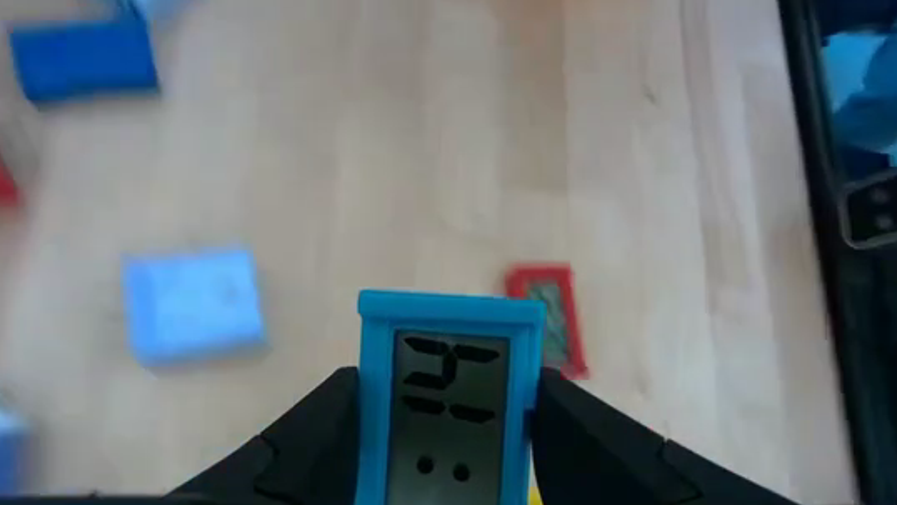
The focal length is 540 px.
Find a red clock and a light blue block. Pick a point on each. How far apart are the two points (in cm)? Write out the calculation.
Red clock: pixel (541, 282), depth: about 29.3 cm
Light blue block: pixel (195, 319), depth: about 23.2 cm
Offset in the image plane: about 16.6 cm
Depth offset = 29.3 - 23.2 = 6.1 cm
Total distance = sqrt(offset in the image plane^2 + depth offset^2) = sqrt(16.6^2 + 6.1^2) = 17.7 cm
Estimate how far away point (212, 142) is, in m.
0.28
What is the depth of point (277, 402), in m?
0.26
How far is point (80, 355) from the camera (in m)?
0.24
